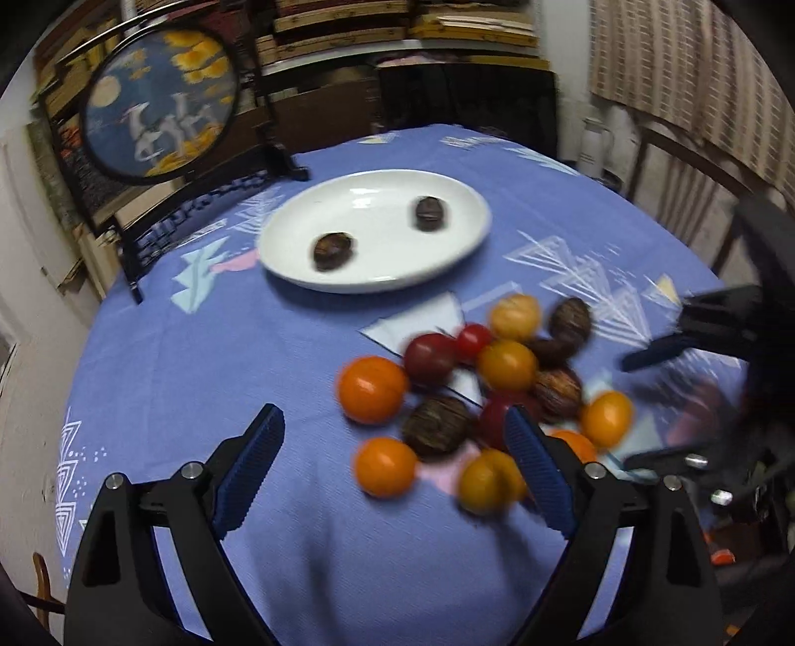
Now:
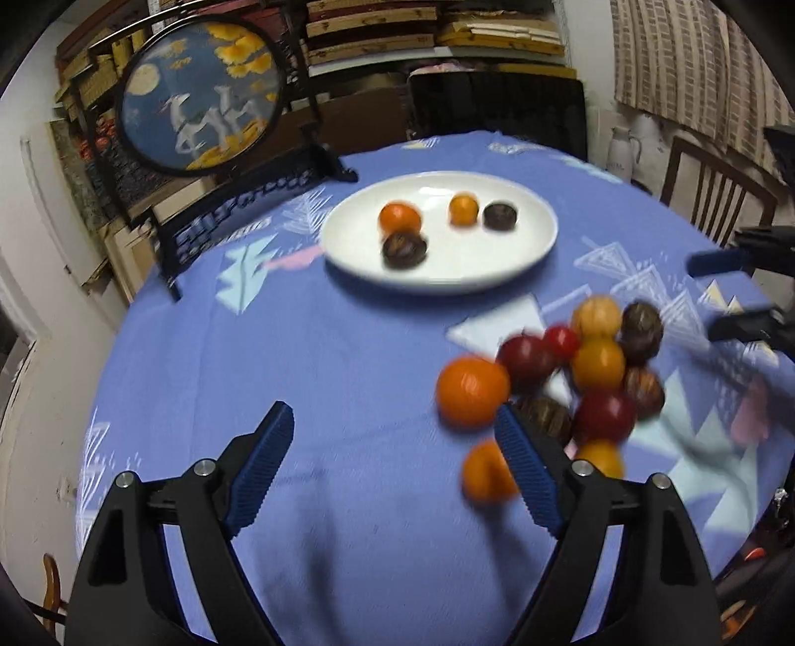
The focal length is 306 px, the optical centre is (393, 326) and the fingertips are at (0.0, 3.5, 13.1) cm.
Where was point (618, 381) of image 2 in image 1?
[528, 382]
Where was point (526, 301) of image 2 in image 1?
[447, 298]
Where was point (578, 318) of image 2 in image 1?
[491, 317]
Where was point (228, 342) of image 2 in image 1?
[180, 342]
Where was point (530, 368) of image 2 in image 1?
[427, 369]
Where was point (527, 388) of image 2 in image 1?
[426, 388]
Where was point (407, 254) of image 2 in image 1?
[334, 254]
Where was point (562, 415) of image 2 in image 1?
[454, 417]
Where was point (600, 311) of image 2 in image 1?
[516, 309]
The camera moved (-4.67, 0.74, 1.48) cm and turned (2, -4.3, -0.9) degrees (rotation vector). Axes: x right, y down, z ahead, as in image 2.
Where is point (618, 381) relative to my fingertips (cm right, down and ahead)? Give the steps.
Same point in image 1: (528, 382)
Lens distortion: too large to triangulate
Depth by eye ≈ 15.5 cm
Right of the camera ≈ 14.5 cm
Down from the camera ≈ 3.5 cm
From the fingertips = (right, down, depth) − fingertips = (14.5, 3.5, 15.5) − (0.0, 3.5, 13.1) = (14.5, 0.0, 2.4) cm
If I closed now, would that point be between the fingertips? no
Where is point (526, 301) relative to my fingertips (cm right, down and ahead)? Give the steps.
Same point in image 1: (447, 298)
Lens distortion: too large to triangulate
Depth by eye ≈ 24.6 cm
Right of the camera ≈ 11.5 cm
Down from the camera ≈ -2.2 cm
From the fingertips = (right, down, depth) − fingertips = (11.5, -2.2, 24.6) − (0.0, 3.5, 13.1) = (11.5, -5.7, 11.5) cm
If I closed now, would that point be between the fingertips? no
